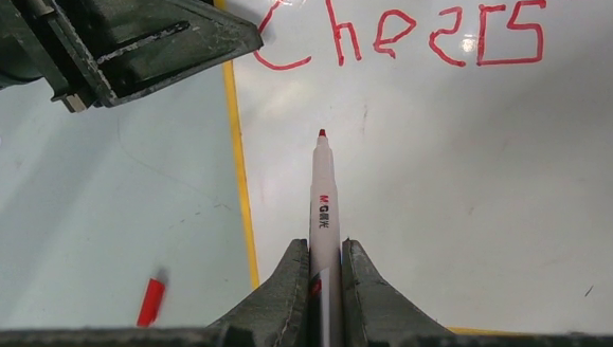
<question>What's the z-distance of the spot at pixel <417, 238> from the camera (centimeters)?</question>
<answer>About 30.6 cm from the camera.</answer>
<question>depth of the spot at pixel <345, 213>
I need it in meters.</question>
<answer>0.305 m.</answer>
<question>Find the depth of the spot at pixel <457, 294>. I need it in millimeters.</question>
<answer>Looks like 323 mm.</answer>
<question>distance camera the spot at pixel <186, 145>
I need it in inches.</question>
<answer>Maybe 17.5 in.</answer>
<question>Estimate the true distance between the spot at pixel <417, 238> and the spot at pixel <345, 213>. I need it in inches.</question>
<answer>Estimated: 2.1 in.</answer>
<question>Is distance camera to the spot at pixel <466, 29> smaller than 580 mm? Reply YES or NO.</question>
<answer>YES.</answer>
